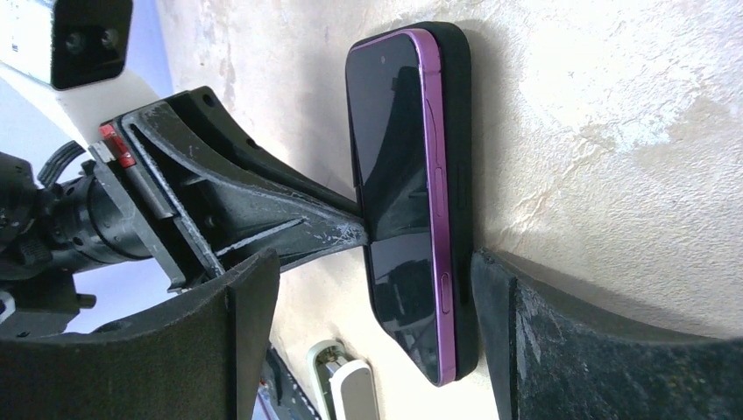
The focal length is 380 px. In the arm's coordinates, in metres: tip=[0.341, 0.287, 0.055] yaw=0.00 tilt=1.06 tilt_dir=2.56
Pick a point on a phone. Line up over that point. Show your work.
Phone: at (399, 184)
Spot straight below the gripper: (409, 243)
Error right in the picture ≈ -0.008 m
Error up in the picture ≈ 0.024 m
Picture right, in the arm's axes = (cos(yaw), sin(yaw)) = (cos(0.00), sin(0.00)) = (1.000, 0.000)
Picture up, in the arm's axes = (-sin(yaw), cos(yaw)) = (0.000, 1.000)
Move = error right × picture right + error up × picture up = -0.008 × (1.000, 0.000) + 0.024 × (0.000, 1.000) = (-0.008, 0.024) m
Goal = tip + move = (0.341, 0.287) + (-0.008, 0.024) = (0.333, 0.311) m
Distance to move = √((-0.008)² + 0.024²) = 0.025 m
Already lined up (within 0.02 m)? 0.025 ≥ 0.02, so no
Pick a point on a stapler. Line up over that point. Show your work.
Stapler: at (345, 385)
Spot straight below the gripper: (409, 243)
Error right in the picture ≈ -0.060 m
Error up in the picture ≈ -0.131 m
Picture right, in the arm's axes = (cos(yaw), sin(yaw)) = (cos(0.00), sin(0.00)) = (1.000, 0.000)
Picture up, in the arm's axes = (-sin(yaw), cos(yaw)) = (0.000, 1.000)
Move = error right × picture right + error up × picture up = -0.060 × (1.000, 0.000) + (-0.131) × (0.000, 1.000) = (-0.060, -0.131) m
Goal = tip + move = (0.341, 0.287) + (-0.060, -0.131) = (0.281, 0.156) m
Distance to move = √((-0.060)² + (-0.131)²) = 0.144 m
Already lined up (within 0.02 m)? 0.144 ≥ 0.02, so no
